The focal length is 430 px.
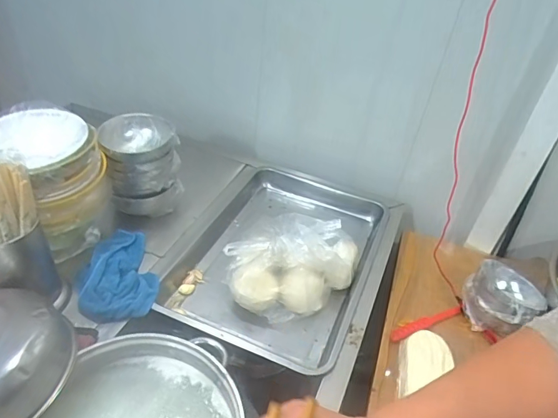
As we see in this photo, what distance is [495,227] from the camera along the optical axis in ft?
3.33

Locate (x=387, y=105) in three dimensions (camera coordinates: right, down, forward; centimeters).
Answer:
(27.1, -25.9, 107.8)

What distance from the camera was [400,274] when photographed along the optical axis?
3.164ft

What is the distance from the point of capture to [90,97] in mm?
1352

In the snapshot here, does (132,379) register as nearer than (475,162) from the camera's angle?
Yes

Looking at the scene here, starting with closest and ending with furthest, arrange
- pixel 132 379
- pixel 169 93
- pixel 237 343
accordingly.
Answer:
pixel 132 379, pixel 237 343, pixel 169 93

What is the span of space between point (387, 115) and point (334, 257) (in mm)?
507

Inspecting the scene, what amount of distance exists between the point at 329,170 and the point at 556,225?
604 mm

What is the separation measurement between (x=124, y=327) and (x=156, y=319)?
54 mm

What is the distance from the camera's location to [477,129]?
93.3 centimetres

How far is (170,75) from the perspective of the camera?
4.020ft

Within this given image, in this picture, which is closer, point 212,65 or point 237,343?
point 237,343

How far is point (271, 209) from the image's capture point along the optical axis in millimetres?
1074

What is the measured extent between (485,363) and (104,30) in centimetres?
120.8

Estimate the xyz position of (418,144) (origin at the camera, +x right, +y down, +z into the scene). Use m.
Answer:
(0.398, -0.184, 1.230)

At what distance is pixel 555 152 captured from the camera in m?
0.86

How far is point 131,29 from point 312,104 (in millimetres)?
518

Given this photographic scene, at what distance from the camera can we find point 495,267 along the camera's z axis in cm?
89.1

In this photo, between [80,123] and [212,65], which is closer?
[80,123]

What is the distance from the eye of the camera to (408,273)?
97.8 centimetres

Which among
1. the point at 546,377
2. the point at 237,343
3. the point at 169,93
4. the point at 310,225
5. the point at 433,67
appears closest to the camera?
the point at 546,377

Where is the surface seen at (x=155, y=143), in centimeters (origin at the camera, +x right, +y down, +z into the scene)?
(-25.0, -13.3, 87.6)

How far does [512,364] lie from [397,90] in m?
0.78
